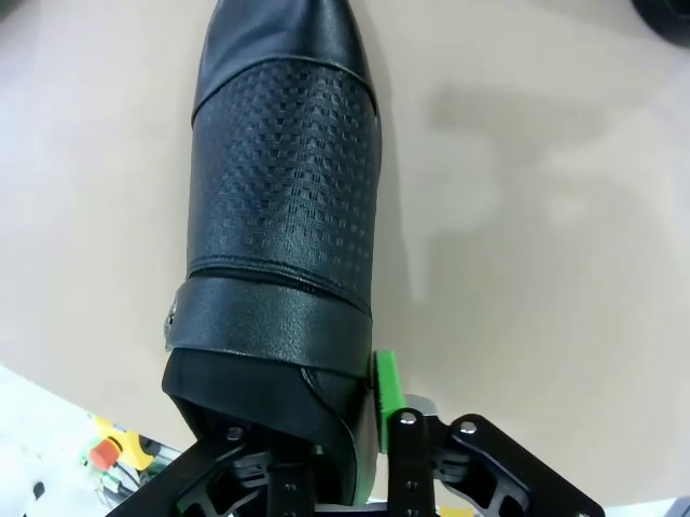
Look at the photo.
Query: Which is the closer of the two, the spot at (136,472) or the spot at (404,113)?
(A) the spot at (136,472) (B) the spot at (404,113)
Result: (B) the spot at (404,113)
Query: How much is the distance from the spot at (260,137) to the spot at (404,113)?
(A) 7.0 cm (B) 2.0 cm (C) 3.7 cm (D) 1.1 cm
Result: (A) 7.0 cm
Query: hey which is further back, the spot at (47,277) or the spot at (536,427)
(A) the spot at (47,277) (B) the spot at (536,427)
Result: (A) the spot at (47,277)
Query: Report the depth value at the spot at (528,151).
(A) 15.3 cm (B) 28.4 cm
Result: (A) 15.3 cm
